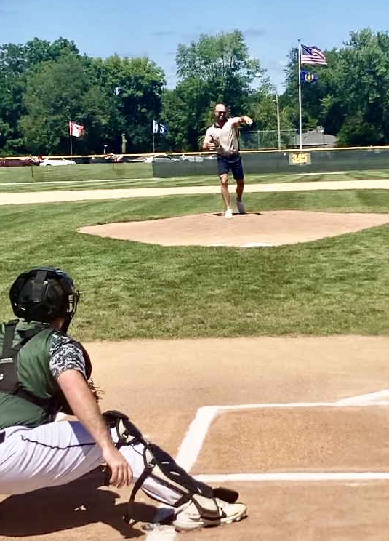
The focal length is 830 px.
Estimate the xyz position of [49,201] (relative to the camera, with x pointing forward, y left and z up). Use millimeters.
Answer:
(23964, 4167, 1978)

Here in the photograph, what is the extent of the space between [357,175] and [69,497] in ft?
101

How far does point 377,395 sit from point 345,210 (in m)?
11.0

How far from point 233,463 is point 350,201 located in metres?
14.4

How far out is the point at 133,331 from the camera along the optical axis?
814 centimetres

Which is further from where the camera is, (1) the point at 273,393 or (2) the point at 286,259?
(2) the point at 286,259

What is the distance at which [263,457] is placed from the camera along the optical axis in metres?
4.77

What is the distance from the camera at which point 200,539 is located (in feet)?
12.4

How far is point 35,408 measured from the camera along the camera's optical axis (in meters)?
3.84

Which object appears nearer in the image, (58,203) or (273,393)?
(273,393)

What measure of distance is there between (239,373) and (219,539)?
9.38 ft

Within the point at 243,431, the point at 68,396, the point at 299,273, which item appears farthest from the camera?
the point at 299,273

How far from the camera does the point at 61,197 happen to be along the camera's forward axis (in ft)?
86.9

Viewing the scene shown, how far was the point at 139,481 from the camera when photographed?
3863 millimetres

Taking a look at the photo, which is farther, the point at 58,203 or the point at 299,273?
the point at 58,203

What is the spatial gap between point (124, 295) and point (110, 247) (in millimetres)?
3299

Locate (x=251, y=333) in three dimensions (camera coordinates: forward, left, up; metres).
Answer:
(7.89, -0.55, -0.60)

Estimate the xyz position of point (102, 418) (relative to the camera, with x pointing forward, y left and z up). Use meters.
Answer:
(3.70, 0.41, -0.66)

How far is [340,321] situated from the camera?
8.14m

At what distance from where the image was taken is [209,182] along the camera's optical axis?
3315 centimetres

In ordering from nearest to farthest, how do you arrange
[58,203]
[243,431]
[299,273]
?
[243,431]
[299,273]
[58,203]

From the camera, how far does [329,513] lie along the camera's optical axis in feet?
12.9

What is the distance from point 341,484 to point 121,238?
970 cm
